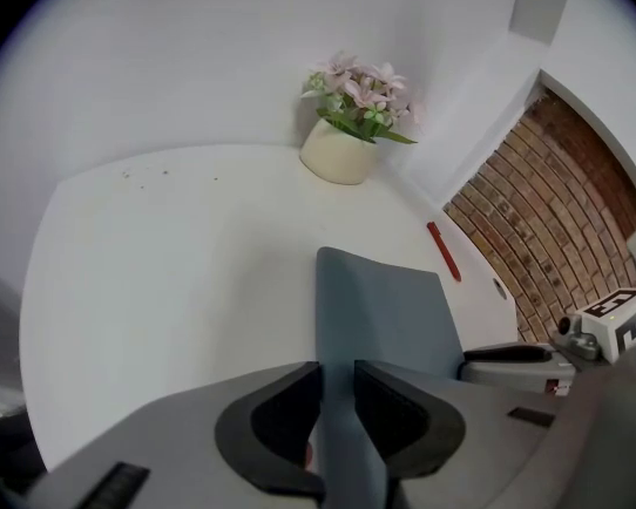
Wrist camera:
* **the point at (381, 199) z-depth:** 0.322 meters
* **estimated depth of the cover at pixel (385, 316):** 0.140 meters
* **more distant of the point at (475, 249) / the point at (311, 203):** The point at (475, 249)
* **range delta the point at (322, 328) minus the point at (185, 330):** 0.032 meters
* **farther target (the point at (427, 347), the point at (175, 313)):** The point at (427, 347)
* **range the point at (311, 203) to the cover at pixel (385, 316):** 0.162 meters
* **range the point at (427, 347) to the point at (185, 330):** 0.190 meters
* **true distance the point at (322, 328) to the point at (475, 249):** 0.575 meters
